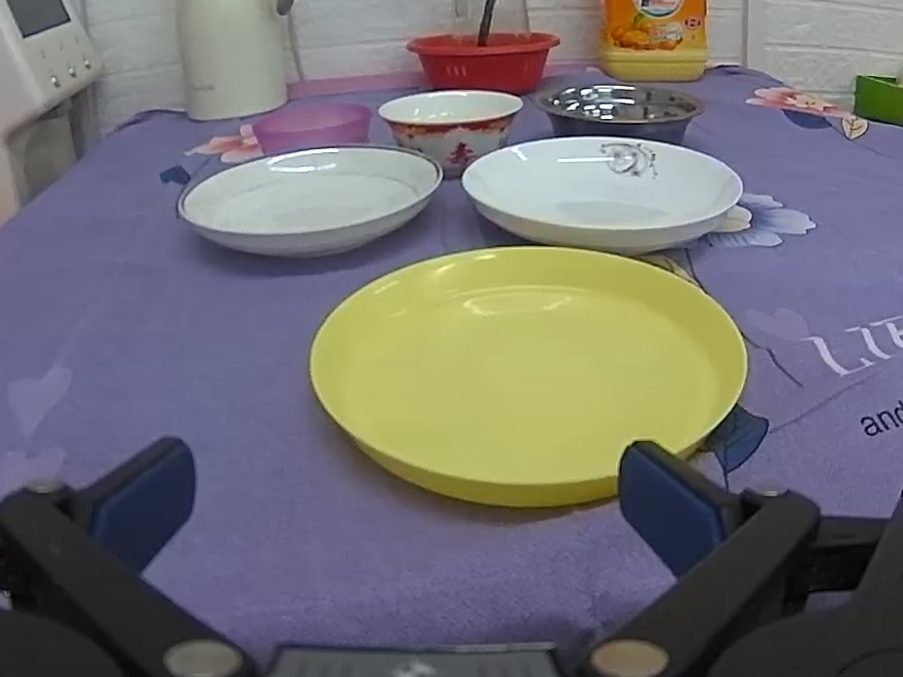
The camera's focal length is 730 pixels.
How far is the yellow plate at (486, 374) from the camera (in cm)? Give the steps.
Real size ≈ 17.2 cm
Opposite edges: (311, 377), (744, 377)
Size in the image = 744 - 311 = 433 px
Distance from the camera = focal length * real size / size in the image = 730 * 17.2 / 433 = 29.0 cm
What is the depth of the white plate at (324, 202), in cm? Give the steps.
Real size ≈ 16.5 cm
Opposite edges: (180, 215), (433, 193)
Size in the image = sqrt((433 - 180)^2 + (215 - 193)^2) = 254 px
Distance from the camera = focal length * real size / size in the image = 730 * 16.5 / 254 = 47.4 cm
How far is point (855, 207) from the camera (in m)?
0.45
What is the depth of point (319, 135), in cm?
55.8
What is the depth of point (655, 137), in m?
0.53
